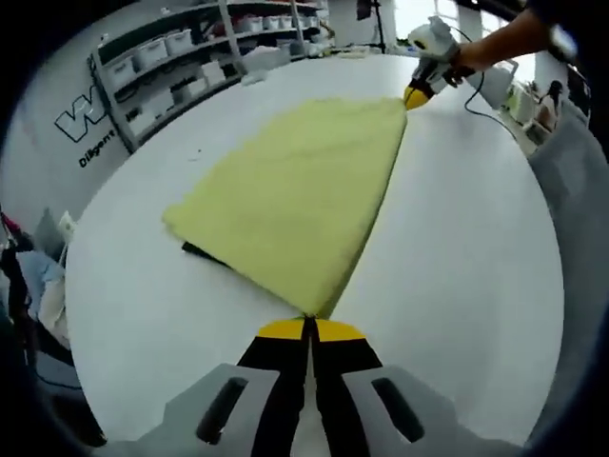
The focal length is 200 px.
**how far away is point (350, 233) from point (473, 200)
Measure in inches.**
I get 5.6 inches.

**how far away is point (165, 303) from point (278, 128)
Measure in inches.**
I get 11.5 inches.

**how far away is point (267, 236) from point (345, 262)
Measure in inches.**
I get 2.6 inches.

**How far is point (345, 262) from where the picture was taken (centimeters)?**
I'd say 14.3 centimeters.

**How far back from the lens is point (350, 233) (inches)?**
Somewhere near 6.1 inches.

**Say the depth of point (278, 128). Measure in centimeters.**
Somewhere near 29.8 centimeters.

